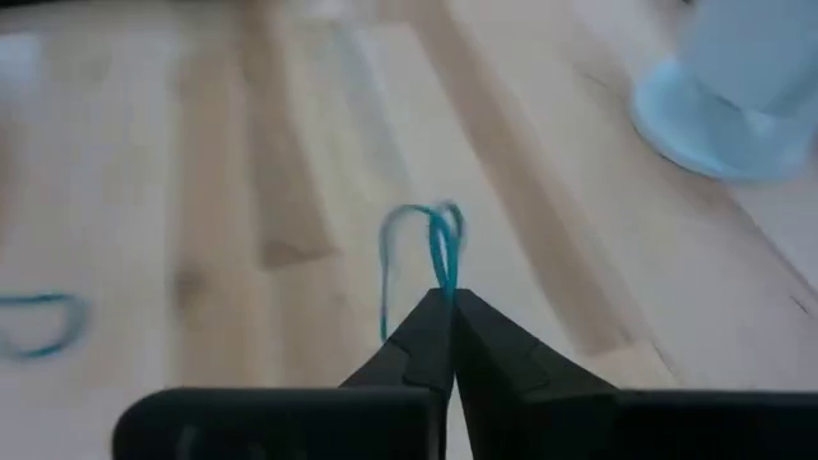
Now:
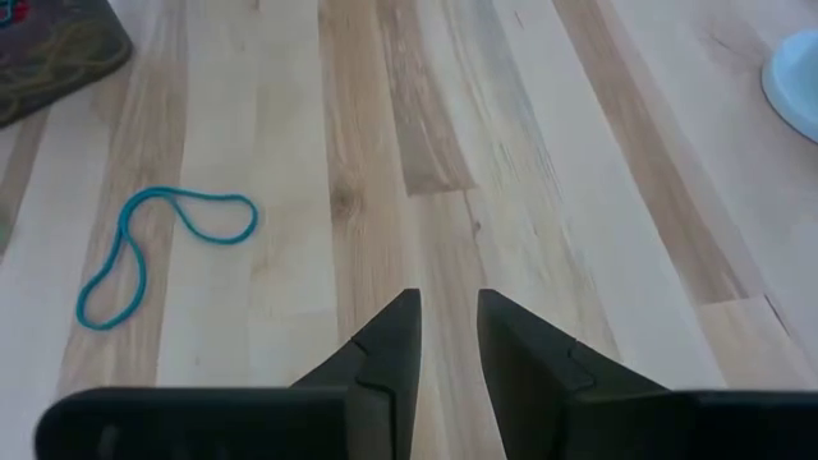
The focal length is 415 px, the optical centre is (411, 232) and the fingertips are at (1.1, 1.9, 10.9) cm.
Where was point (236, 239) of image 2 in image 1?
[53, 347]
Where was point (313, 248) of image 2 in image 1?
[150, 343]
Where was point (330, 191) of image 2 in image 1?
[168, 277]
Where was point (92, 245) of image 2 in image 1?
out of view
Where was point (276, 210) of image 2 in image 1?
[108, 303]
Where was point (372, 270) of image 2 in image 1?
[219, 361]
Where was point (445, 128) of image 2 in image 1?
[307, 192]
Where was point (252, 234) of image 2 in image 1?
[75, 338]
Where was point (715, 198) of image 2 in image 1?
[594, 237]
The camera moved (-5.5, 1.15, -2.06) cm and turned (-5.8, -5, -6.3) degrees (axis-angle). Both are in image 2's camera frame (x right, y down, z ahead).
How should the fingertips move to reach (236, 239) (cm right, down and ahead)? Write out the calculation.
Match in image 1: (53, 347)
Lens distortion: small
With the camera's turn undone = (53, 347) rotated by (5.8, 5, 6.3) degrees = (110, 262)
Parallax in x = 110 - 236 = -126 px
Pixels from centre = 110 - 411 = -301 px
Depth = (focal length * move right - pixels from centre * move ahead) / parallax = (415 * (-5.5) - (-301) * (-2.06)) / (-126) = (-2282.5 - 620.06) / (-126) = -2902.56 / (-126) = 23.0 cm
Right of the camera = (x - centre x) * depth / focal length = (236 - 411) * 23.0 / 415 = -9.7 cm
Down from the camera = (y - centre y) * depth / focal length = (239 - 232) * 23.0 / 415 = 0.4 cm
Offset = (right, down, depth) - fingertips = (-9.7, 0.4, 23.0) - (1.1, 1.9, 10.9) = (-10.8, -1.5, 12.1) cm
Between the fingers? no
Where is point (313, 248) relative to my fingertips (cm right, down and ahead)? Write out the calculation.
Match in image 1: (150, 343)
Lens distortion: small
With the camera's turn undone = (150, 343) rotated by (5.8, 5, 6.3) degrees = (194, 270)
Parallax in x = 194 - 313 = -119 px
Pixels from centre = 194 - 411 = -217 px
Depth = (focal length * move right - pixels from centre * move ahead) / parallax = (415 * (-5.5) - (-217) * (-2.06)) / (-119) = (-2282.5 - 447.02) / (-119) = -2729.52 / (-119) = 22.9 cm
Right of the camera = (x - centre x) * depth / focal length = (313 - 411) * 22.9 / 415 = -5.4 cm
Down from the camera = (y - centre y) * depth / focal length = (248 - 232) * 22.9 / 415 = 0.9 cm
Offset = (right, down, depth) - fingertips = (-5.4, 0.9, 22.9) - (1.1, 1.9, 10.9) = (-6.5, -1.0, 12.0) cm
Between the fingers? no
